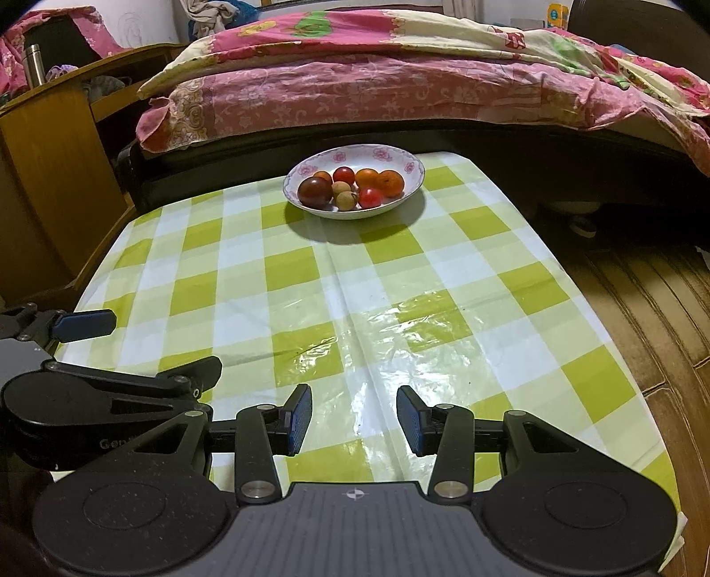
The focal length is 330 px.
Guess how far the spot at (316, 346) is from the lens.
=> approx. 10.7 in
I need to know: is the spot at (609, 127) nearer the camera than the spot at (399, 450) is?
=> no
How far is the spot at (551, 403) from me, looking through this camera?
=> approx. 8.4 in
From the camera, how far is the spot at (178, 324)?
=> approx. 11.7 in
